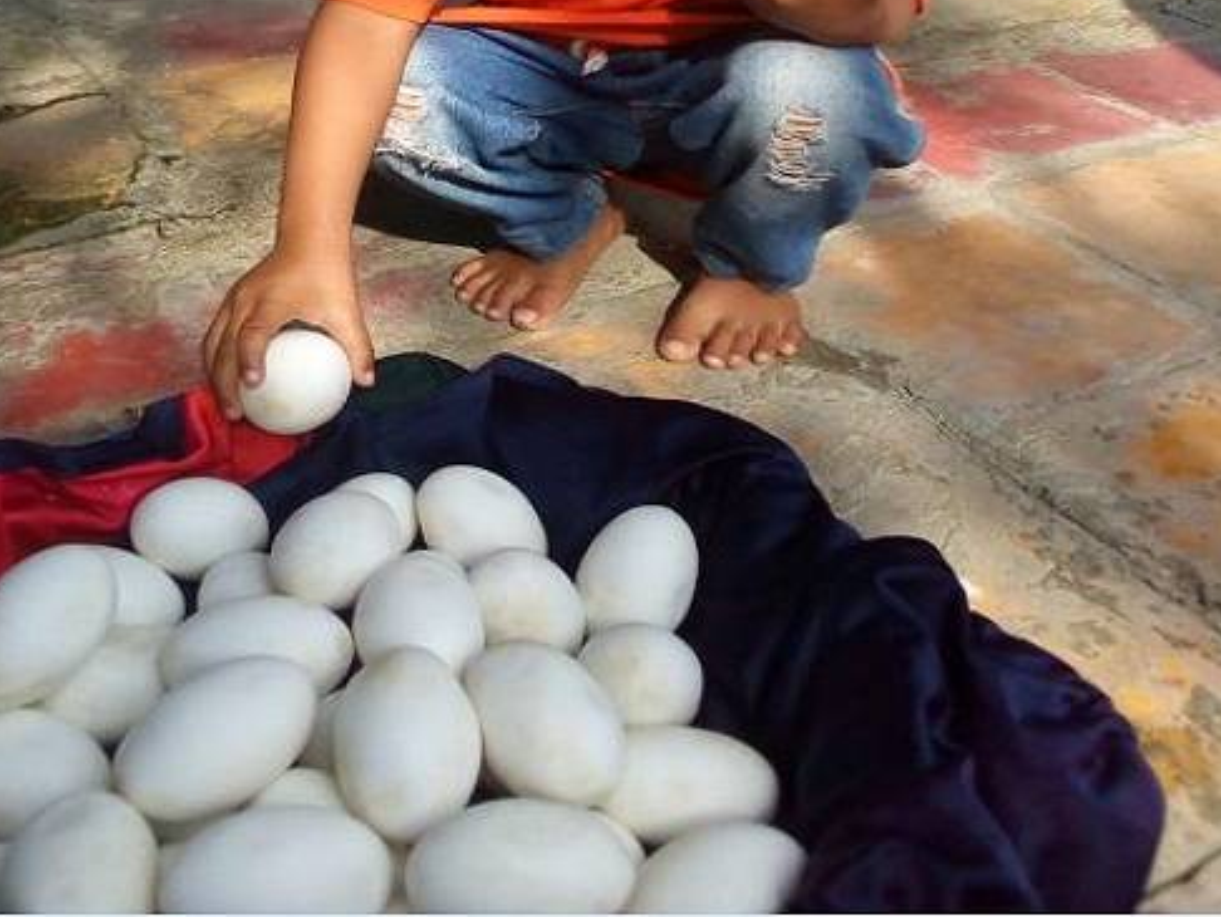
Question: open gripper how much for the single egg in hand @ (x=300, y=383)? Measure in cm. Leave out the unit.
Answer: 5.0

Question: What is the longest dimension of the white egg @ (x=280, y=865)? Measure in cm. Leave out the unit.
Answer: 7.9

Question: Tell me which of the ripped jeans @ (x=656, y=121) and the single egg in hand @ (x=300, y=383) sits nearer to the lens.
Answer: single egg in hand

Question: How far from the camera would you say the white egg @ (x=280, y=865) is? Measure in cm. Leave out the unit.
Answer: 78.2

